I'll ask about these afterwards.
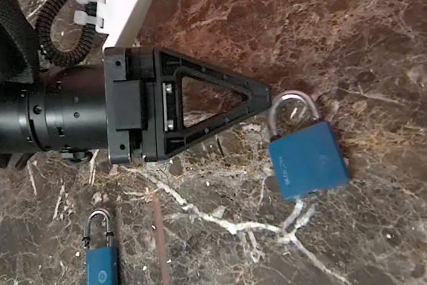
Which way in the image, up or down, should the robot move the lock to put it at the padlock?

up

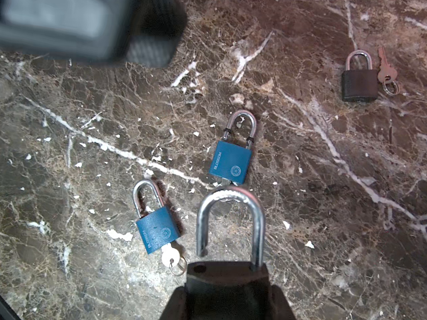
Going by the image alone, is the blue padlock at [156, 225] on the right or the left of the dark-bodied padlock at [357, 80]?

left

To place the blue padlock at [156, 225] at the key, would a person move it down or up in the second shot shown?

up

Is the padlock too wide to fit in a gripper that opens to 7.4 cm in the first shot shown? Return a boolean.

false

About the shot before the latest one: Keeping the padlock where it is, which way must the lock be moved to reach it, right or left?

right

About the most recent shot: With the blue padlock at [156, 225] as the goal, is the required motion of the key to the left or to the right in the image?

left

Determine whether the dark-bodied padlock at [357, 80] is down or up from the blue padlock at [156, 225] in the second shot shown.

up

